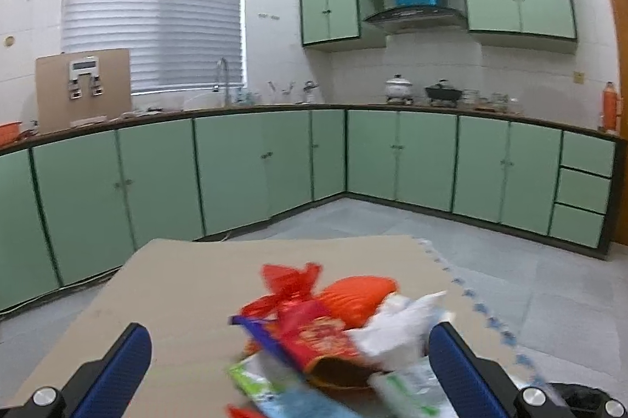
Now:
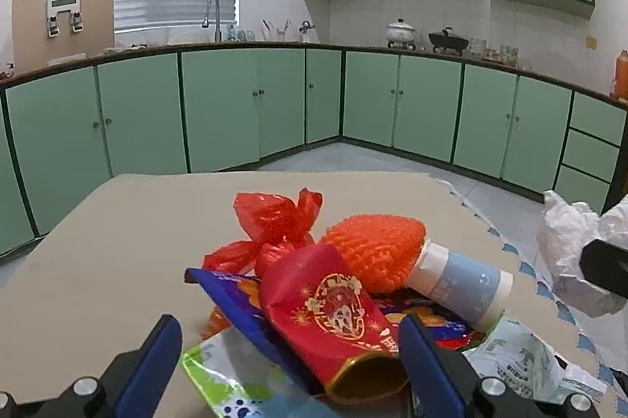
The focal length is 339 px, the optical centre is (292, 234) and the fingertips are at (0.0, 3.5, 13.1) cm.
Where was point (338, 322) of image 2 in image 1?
[324, 344]
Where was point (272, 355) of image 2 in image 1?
[287, 365]
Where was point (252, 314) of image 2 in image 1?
[274, 342]
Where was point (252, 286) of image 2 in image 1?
[273, 326]
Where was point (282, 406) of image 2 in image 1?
[294, 394]
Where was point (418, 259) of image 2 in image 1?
[382, 306]
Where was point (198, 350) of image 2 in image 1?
[240, 365]
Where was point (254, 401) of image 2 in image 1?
[277, 392]
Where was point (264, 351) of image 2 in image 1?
[282, 363]
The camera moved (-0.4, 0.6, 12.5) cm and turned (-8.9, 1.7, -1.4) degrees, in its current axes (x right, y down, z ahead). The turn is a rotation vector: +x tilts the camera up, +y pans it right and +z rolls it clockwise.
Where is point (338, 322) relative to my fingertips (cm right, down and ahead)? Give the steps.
Same point in image 1: (324, 344)
Lens distortion: too large to triangulate
Depth by eye ≈ 15.1 cm
Right of the camera = (x − centre x) × depth ÷ focal length = (338 − 292) × 15.1 ÷ 339 = 2.0 cm
Down from the camera = (y − centre y) × depth ÷ focal length = (322 − 234) × 15.1 ÷ 339 = 3.9 cm
From the fingertips = (right, down, depth) − fingertips = (2.0, 3.9, 15.1) − (0.0, 3.5, 13.1) = (2.0, 0.4, 2.0) cm
Between the fingers? no
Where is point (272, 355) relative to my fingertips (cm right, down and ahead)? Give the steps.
Same point in image 1: (287, 365)
Lens distortion: small
Corrected for the turn = (287, 365) rotated by (8.9, -1.7, 1.4) degrees = (275, 307)
Disparity in y = 307 − 355 = -48 px
Pixels from centre = 307 − 234 = 73 px
Depth = (focal length × move down − pixels from centre × move ahead) ÷ disparity = (339 × 0.6 − 73 × 12.5) ÷ (-48) = (203.4 − 912.5) ÷ (-48) = -709.1 ÷ (-48) = 14.8 cm
Right of the camera ≈ -0.9 cm
Down from the camera ≈ 5.5 cm
From the fingertips = (right, down, depth) − fingertips = (-0.9, 5.5, 14.8) − (0.0, 3.5, 13.1) = (-0.9, 2.0, 1.7) cm
Between the fingers? no
